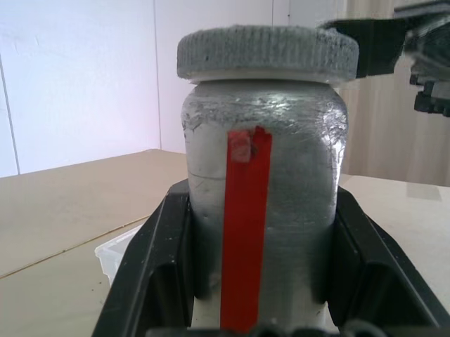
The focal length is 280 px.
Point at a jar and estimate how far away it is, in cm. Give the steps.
Location: (264, 232)
Edge pixels: (267, 27), (267, 323)
Size in the image = 323 - 27 = 296 px
True size ~ 6.9 cm
Distance = focal length * true size / size in the image = 280 * 6.9 / 296 = 6.5 cm
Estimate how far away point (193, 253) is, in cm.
7.3
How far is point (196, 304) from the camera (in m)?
0.077
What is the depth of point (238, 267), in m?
0.065
